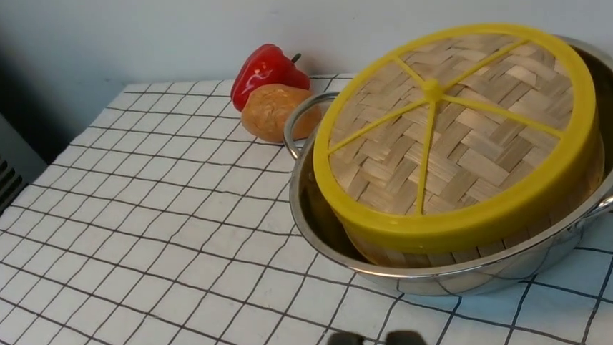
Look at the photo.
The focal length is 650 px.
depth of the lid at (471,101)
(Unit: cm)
Approx. 48.5 cm
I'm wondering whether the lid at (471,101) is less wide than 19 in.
Yes
